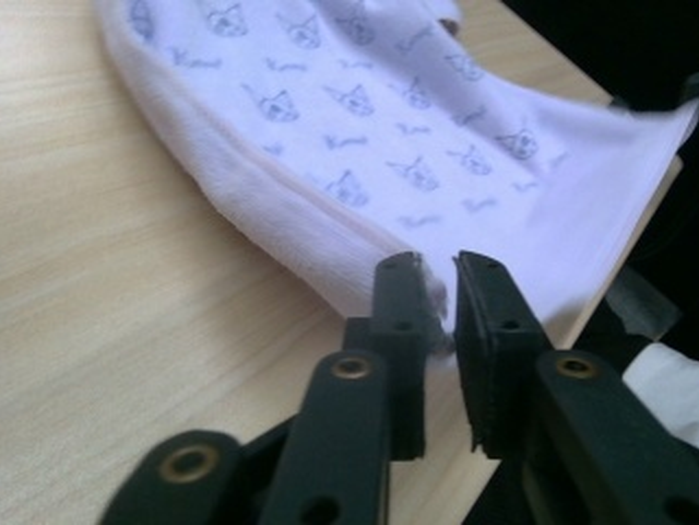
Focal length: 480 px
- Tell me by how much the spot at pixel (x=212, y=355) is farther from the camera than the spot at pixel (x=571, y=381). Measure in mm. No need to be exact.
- ~97 millimetres
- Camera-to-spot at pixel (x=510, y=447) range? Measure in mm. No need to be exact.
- ~76 millimetres
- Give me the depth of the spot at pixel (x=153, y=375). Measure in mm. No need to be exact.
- ~150 millimetres
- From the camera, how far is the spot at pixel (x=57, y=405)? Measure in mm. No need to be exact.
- ~136 millimetres
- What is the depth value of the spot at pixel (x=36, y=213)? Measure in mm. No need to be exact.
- ~166 millimetres
